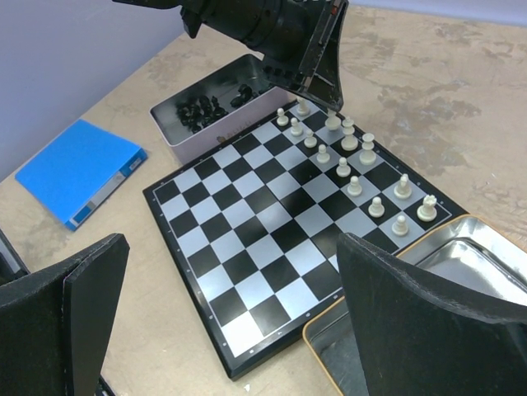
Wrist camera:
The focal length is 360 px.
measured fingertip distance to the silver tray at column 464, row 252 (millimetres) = 292
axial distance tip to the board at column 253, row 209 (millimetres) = 180
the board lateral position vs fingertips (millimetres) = 24 right
